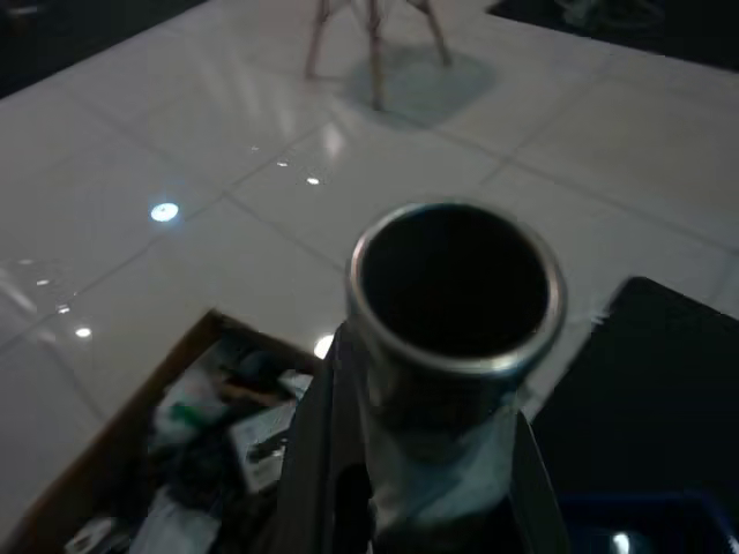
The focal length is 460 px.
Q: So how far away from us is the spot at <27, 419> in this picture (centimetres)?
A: 88.3 cm
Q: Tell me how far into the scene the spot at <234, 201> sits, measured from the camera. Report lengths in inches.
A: 47.6 in
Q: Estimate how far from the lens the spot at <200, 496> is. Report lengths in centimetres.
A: 63.6 cm
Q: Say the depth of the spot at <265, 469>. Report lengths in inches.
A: 26.4 in
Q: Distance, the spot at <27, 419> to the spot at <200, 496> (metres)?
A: 0.492 m
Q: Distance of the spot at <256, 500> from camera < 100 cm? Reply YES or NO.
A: YES
